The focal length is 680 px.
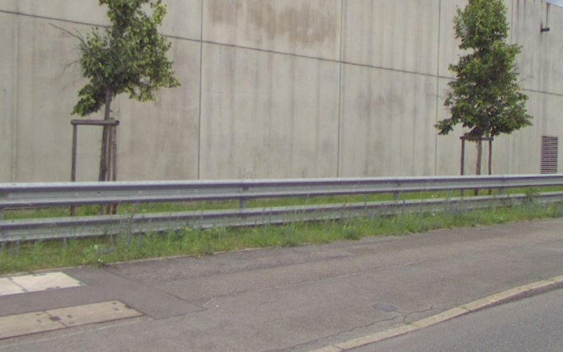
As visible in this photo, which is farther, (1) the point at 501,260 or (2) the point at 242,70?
(2) the point at 242,70

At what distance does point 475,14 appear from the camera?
1799 cm

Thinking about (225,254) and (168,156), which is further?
(168,156)

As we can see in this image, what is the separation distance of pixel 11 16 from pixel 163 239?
20.2 ft

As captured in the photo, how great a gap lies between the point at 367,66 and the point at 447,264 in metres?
12.3

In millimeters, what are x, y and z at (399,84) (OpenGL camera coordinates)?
(3713, 2802, -21849)

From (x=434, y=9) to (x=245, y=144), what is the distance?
9534mm

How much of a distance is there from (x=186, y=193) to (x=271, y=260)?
2.08 m

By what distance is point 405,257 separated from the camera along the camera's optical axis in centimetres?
945

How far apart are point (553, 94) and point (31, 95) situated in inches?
919

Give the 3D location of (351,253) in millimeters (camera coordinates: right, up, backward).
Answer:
(956, -1020, -9559)

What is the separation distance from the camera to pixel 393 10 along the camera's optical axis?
70.3 feet

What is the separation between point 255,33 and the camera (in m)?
17.3

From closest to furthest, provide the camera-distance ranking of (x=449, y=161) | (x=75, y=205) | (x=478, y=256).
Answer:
(x=478, y=256) → (x=75, y=205) → (x=449, y=161)

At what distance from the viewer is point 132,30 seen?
11074mm

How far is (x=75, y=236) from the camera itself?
28.8 feet

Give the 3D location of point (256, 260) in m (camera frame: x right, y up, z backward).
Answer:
(-0.33, -1.03, -8.72)

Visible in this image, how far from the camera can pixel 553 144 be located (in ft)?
98.2

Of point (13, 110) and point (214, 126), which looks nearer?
point (13, 110)

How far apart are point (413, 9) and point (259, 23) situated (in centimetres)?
694

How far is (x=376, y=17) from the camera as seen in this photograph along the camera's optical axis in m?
20.8

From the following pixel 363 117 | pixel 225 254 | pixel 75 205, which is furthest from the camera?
pixel 363 117

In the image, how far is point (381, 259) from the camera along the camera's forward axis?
9.30 m
